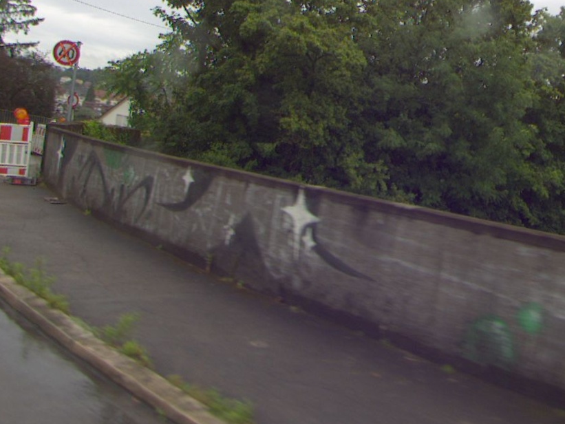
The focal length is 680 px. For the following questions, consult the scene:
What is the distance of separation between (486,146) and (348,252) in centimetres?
1685

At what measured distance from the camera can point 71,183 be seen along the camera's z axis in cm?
1113

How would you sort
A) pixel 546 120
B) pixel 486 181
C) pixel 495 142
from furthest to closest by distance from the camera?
pixel 546 120, pixel 486 181, pixel 495 142

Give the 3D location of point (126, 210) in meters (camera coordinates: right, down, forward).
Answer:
(-1.90, -0.04, 8.99)

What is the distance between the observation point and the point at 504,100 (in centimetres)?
2050

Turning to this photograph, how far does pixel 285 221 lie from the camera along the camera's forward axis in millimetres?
6156

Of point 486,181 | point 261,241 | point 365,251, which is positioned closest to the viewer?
point 365,251

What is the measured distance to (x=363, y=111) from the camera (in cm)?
1987

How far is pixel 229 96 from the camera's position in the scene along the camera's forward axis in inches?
765

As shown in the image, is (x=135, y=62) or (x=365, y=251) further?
(x=135, y=62)

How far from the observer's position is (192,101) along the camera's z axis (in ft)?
65.3

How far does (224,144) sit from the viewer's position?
21.9 meters

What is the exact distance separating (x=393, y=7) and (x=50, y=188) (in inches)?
505

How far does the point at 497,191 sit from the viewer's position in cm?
2316

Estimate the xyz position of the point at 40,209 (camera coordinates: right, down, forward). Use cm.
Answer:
(-340, -6, 1063)

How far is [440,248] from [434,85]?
20594 millimetres

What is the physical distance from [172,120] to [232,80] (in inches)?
87.1

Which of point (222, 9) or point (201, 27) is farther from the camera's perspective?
point (201, 27)

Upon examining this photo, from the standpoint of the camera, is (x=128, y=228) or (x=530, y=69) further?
(x=530, y=69)

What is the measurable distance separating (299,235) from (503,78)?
16.2 m

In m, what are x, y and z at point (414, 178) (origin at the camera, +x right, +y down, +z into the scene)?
(4.49, -1.06, 22.75)

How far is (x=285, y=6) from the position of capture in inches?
748

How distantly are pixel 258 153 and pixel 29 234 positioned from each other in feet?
41.2
